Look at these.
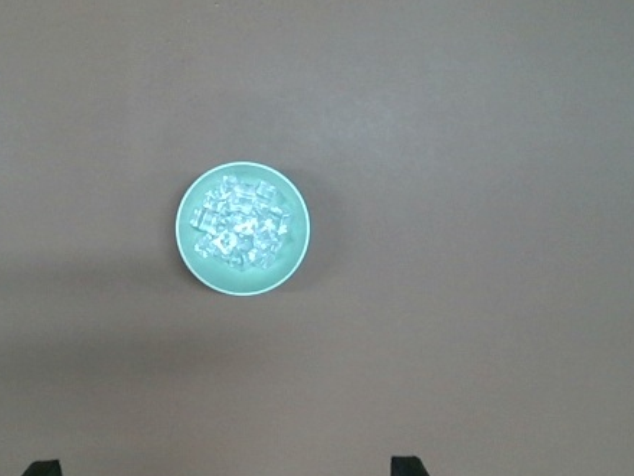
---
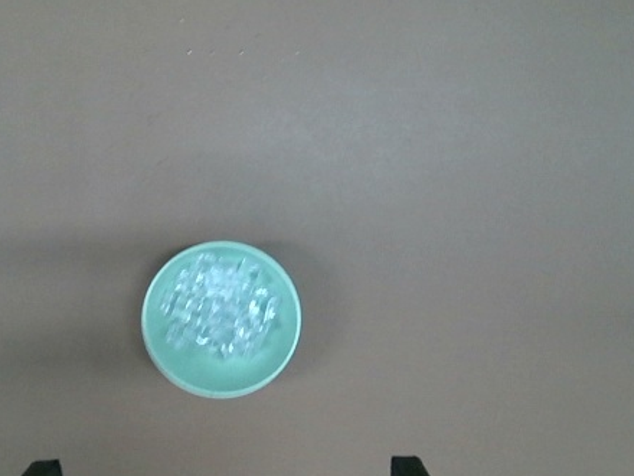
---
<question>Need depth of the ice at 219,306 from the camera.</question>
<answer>19.3 inches</answer>
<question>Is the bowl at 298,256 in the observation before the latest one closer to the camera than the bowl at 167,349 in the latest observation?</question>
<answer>no</answer>
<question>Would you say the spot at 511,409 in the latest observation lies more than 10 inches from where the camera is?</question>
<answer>yes</answer>
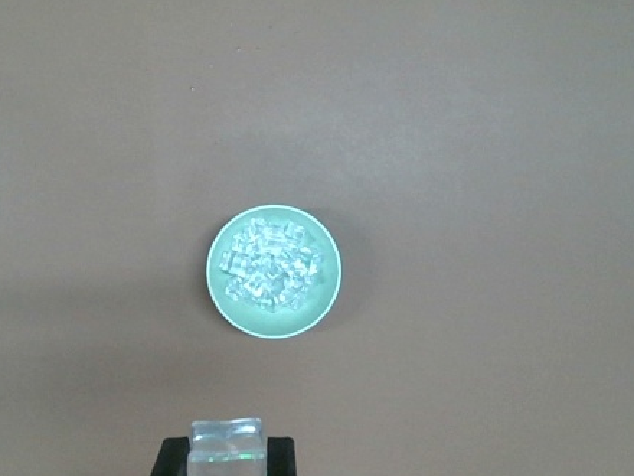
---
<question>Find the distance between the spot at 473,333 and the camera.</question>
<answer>25.0 inches</answer>
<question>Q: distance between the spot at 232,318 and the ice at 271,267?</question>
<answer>2.6 inches</answer>
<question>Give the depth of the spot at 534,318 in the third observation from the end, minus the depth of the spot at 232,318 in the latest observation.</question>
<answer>3.6 inches</answer>
